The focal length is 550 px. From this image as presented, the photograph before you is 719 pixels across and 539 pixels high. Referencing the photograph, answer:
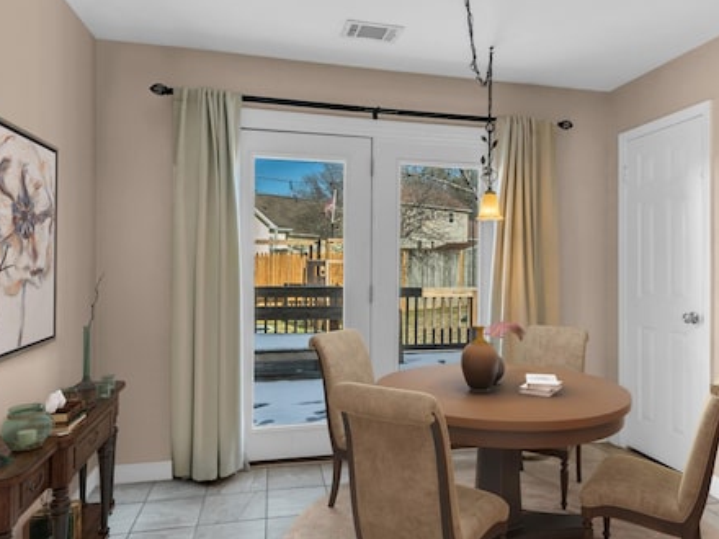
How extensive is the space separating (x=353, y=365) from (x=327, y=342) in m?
0.23

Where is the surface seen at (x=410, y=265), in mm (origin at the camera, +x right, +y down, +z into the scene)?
(379, -30, 3919)

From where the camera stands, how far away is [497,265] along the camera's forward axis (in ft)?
12.8

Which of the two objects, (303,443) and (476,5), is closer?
(476,5)

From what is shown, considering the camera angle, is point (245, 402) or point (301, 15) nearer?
point (301, 15)

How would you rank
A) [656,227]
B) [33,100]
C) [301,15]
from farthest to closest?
[656,227] → [301,15] → [33,100]

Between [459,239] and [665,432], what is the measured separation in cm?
191

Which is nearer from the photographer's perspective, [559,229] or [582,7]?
[582,7]

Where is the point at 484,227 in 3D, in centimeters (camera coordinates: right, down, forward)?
(95, -31, 404)

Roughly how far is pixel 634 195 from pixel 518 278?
1054 millimetres

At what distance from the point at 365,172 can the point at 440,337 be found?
131 cm

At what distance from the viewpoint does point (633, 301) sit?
3860mm

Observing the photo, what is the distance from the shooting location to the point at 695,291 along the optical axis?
326 cm

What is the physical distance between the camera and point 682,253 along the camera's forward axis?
133 inches

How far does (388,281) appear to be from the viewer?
3.85m

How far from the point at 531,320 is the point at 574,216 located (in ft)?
3.00

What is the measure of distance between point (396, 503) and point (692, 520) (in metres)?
1.16

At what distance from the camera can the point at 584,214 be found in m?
4.12

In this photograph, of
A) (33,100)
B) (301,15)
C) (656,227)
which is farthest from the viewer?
(656,227)

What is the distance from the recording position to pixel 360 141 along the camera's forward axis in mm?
3805

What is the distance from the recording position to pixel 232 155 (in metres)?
3.46

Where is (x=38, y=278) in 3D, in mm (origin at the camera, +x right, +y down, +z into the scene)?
(-1427, 39, 2543)

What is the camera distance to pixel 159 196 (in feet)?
11.5
